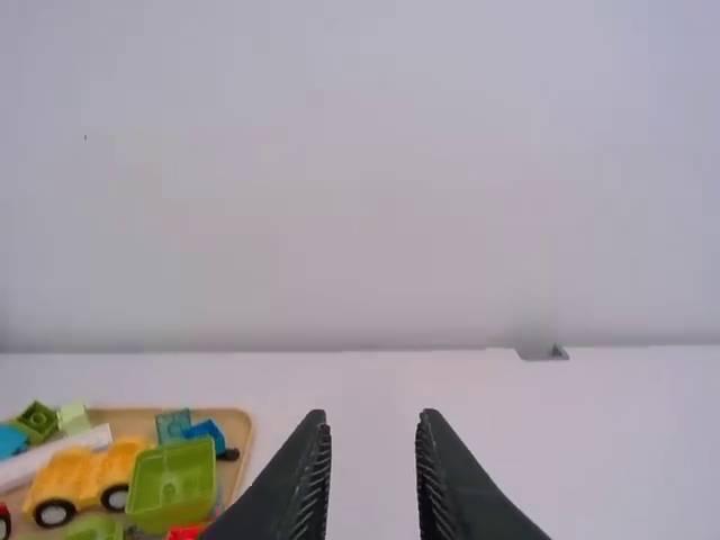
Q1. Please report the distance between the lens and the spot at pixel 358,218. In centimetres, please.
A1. 55.2 cm

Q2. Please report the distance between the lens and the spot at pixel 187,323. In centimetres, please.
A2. 60.5 cm

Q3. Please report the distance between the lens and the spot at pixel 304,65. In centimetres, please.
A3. 48.2 cm

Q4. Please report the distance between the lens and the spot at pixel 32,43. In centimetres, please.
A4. 46.9 cm

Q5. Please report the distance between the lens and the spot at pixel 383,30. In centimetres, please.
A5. 47.0 cm

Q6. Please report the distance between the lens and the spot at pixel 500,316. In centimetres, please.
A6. 61.1 cm

